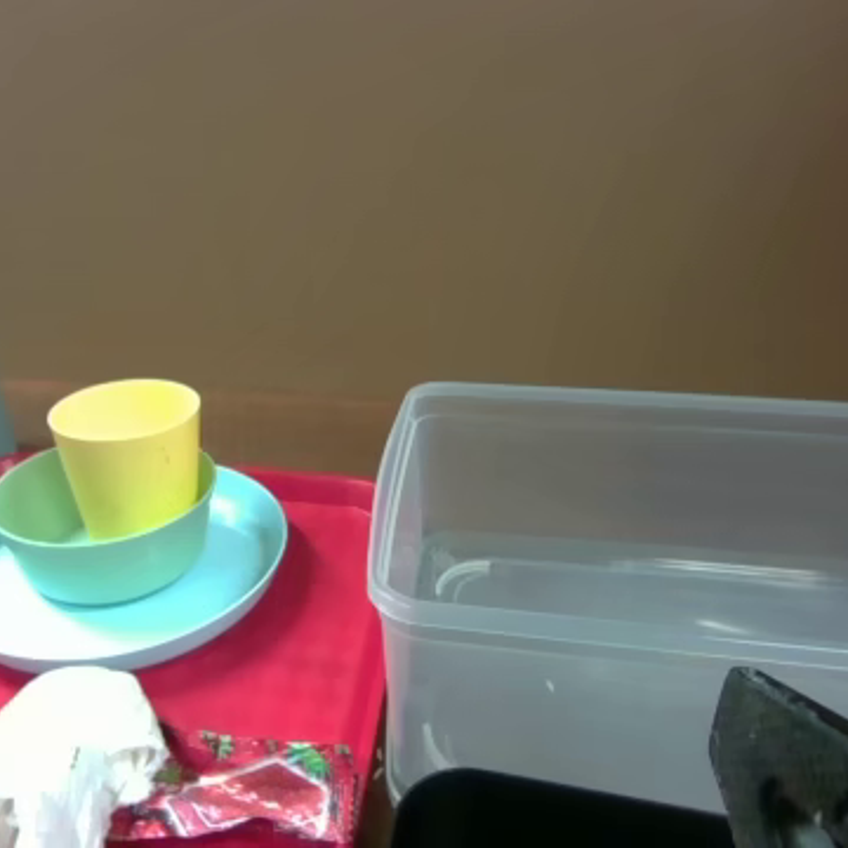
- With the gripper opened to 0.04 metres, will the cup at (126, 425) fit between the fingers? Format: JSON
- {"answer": false}
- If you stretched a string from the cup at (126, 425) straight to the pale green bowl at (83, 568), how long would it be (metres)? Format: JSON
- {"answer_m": 0.076}
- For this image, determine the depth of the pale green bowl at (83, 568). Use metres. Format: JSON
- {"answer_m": 0.361}
